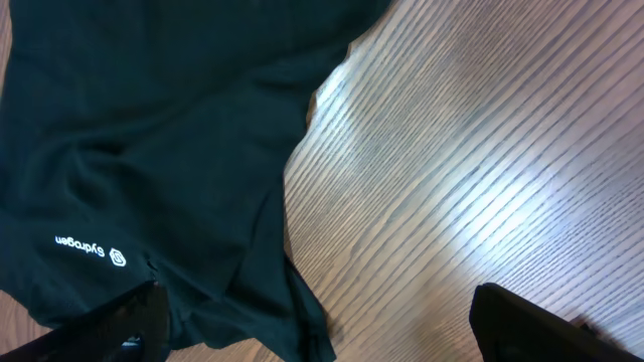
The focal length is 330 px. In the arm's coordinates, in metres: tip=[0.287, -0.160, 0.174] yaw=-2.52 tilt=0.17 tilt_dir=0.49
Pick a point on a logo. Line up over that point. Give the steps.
Logo: pixel (92, 249)
Spot straight below the gripper: (359, 134)
Error right in the picture: about -0.291 m
Error up in the picture: about -0.148 m
Picture right, in the arm's axes = (cos(yaw), sin(yaw)) = (cos(-2.52), sin(-2.52)) = (-0.813, -0.582)
Picture up, in the arm's axes = (-sin(yaw), cos(yaw)) = (0.582, -0.813)
Move = error right * picture right + error up * picture up = -0.291 * (-0.813, -0.582) + (-0.148) * (0.582, -0.813) = (0.150, 0.290) m
Goal = tip + move = (0.287, -0.160) + (0.150, 0.290) = (0.437, 0.130) m
Length of the move = sqrt(0.150^2 + 0.290^2) = 0.326 m
Lined up before moving (within 0.02 m)? 0.326 >= 0.02, so no
